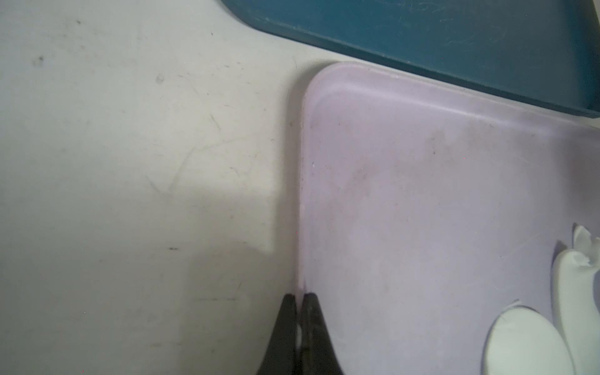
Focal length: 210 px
Is the gripper currently to the right of the wrapper at (526, 344), so that it must move left?
A: No
B: Yes
A: No

What's the forward offset of the wrapper at (526, 344) from the fingertips along the tool axis?
9 millimeters

How far above or below the gripper's pointing line is the wrapper at (526, 344) in the wrist camera image?
A: up by 49 millimeters
B: down by 49 millimeters
B: down by 49 millimeters

